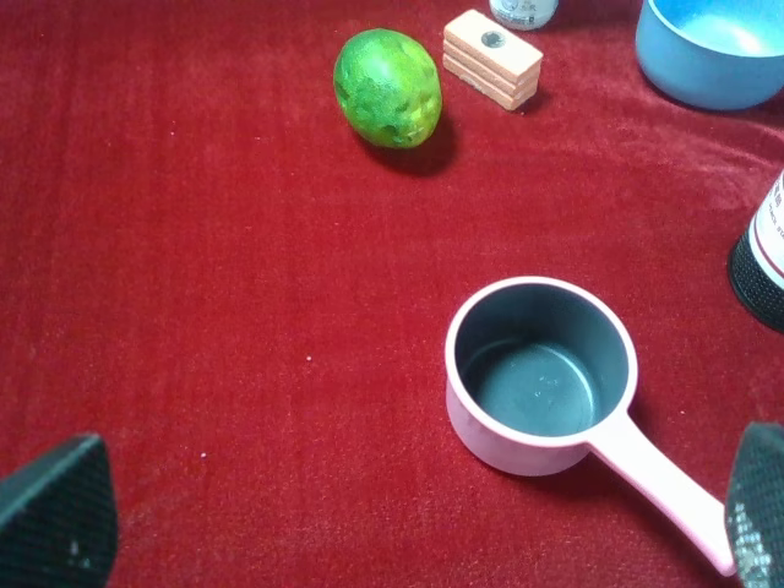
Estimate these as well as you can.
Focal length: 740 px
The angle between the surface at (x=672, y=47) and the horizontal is 87°.
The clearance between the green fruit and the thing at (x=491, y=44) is 4.6 cm.
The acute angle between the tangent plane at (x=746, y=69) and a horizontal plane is 86°.
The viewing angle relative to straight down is 33°.
